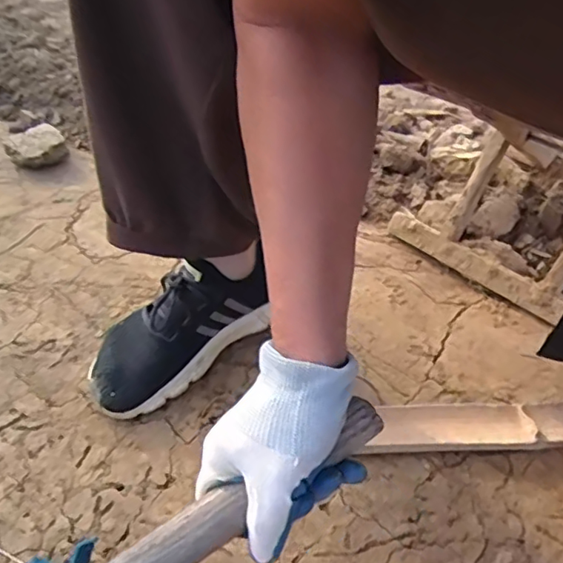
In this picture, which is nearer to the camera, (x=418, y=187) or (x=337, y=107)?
(x=337, y=107)

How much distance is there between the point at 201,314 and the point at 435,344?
25.9 cm

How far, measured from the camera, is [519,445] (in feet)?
1.669

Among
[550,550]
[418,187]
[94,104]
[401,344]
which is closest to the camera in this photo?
[94,104]

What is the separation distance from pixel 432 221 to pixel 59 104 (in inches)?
25.51

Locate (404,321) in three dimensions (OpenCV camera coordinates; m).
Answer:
(0.140, 0.046, 0.632)

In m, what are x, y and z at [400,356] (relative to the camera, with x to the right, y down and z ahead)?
(0.127, 0.080, 0.591)

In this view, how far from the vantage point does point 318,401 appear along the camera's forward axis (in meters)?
0.335

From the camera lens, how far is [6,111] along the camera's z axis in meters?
0.943

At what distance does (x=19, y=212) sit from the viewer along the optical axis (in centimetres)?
74.1

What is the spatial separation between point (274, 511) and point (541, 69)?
26.9 cm

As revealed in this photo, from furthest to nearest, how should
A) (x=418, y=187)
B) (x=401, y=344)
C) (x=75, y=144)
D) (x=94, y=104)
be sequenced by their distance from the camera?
(x=75, y=144), (x=418, y=187), (x=401, y=344), (x=94, y=104)

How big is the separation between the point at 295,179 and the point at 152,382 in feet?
0.931

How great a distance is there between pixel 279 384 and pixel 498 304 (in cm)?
40.7

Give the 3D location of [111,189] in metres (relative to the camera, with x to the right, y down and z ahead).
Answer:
(-0.137, -0.074, 0.440)

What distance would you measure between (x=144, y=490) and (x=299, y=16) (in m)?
0.396

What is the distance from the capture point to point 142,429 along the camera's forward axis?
52.0 centimetres

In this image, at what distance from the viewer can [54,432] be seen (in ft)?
1.682

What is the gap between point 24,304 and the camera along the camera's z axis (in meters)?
0.617

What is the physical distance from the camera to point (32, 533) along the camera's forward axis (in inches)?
17.91

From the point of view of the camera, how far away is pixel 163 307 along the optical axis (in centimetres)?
52.5

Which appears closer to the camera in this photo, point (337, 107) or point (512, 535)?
point (337, 107)

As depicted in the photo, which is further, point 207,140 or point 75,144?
point 75,144
